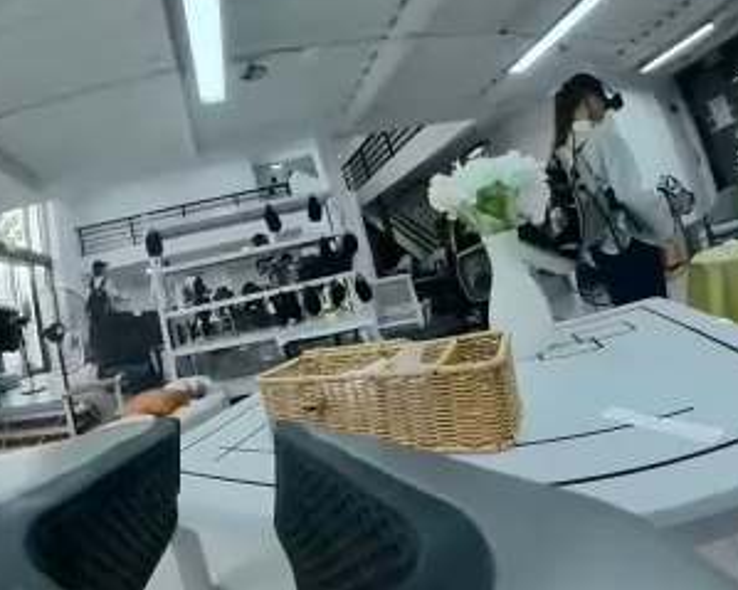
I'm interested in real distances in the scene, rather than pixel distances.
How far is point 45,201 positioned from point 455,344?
15.020ft

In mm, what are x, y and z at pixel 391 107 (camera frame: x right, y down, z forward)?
(381, -2276, 4408)

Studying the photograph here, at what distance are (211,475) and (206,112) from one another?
12.123 feet

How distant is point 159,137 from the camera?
3.20 m

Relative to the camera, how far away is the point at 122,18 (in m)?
1.57

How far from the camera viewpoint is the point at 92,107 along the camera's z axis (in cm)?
228.6

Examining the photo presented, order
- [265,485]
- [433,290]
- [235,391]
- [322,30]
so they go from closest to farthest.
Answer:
[265,485] < [322,30] < [235,391] < [433,290]

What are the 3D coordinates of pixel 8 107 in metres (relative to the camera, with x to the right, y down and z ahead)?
(-2.707, -1.463, 1.740)

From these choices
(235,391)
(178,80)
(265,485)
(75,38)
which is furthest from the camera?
(235,391)

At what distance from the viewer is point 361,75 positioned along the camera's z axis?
3516 mm

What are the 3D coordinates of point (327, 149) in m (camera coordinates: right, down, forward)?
(-0.416, -1.663, 4.114)

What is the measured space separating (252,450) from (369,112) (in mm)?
4530

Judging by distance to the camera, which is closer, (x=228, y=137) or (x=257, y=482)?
(x=257, y=482)

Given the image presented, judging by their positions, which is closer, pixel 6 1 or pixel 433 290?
pixel 6 1

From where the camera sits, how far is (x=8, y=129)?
1.98 m

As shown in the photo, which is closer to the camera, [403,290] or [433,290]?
[403,290]

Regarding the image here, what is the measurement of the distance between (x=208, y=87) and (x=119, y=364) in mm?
2817

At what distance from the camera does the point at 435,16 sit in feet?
9.41

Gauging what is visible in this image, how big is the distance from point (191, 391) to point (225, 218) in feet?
5.60

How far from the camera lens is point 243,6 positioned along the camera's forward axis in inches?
78.20

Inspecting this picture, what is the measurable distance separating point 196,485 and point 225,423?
0.690 feet

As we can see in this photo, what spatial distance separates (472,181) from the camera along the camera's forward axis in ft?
1.96

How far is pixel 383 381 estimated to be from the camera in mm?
418
